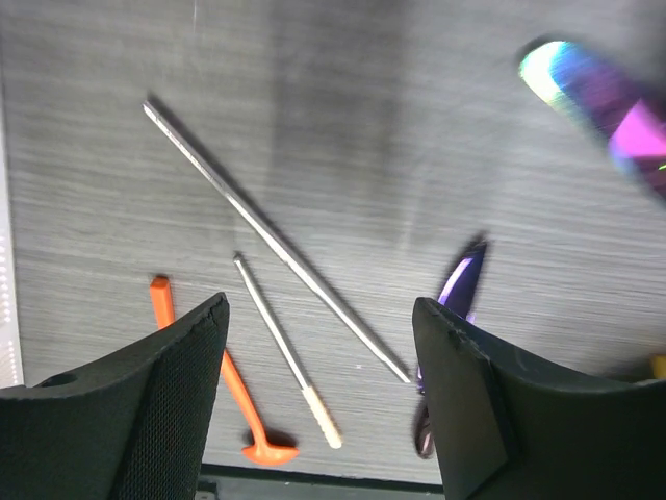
How much do the fingers need to go left or right to get in line with the long silver chopstick at pixel <215, 174>? Use a full sentence.
=> The side-to-side move that centers the gripper on the long silver chopstick at pixel <215, 174> is 3.7 centimetres to the left.
Should the hand be moved left or right to match up with the orange spoon at pixel <264, 453>? Use a full sentence.
=> The orange spoon at pixel <264, 453> lies to the gripper's left.
How far forward of the tool tip is the long silver chopstick at pixel <215, 174>, along the tool axis? Use a full sentence.
=> The forward distance from the fingertips along the approach axis to the long silver chopstick at pixel <215, 174> is 3.0 centimetres.
